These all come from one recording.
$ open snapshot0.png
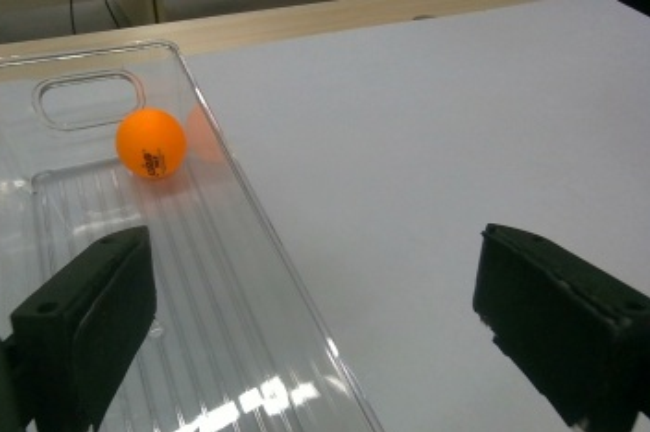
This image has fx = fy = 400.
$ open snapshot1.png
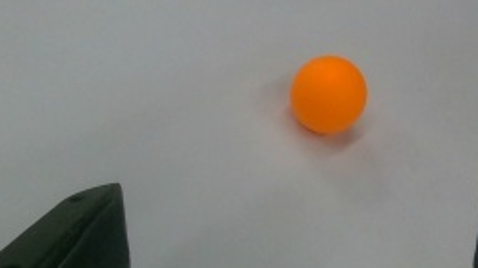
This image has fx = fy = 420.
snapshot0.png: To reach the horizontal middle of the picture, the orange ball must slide right.
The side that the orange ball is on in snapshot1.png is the right.
